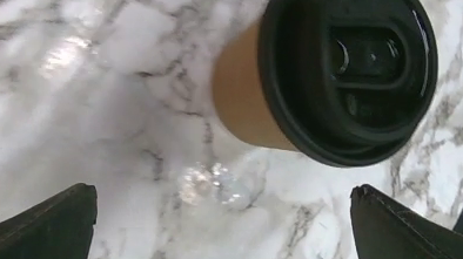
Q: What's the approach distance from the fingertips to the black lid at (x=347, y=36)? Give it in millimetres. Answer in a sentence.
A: Depth-wise, along the approach, the black lid at (x=347, y=36) lies in front of the fingers by 63 mm.
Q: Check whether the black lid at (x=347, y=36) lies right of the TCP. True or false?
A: True.
